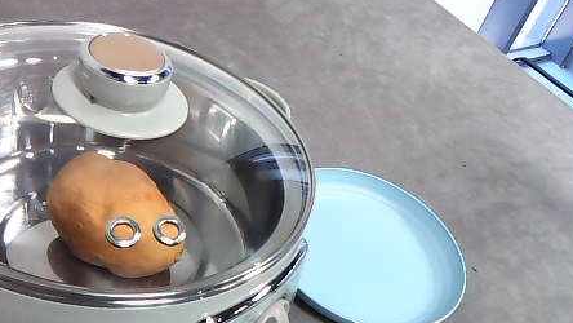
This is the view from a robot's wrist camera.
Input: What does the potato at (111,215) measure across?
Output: 6.7 cm.
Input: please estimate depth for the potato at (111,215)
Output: 35.8 cm.
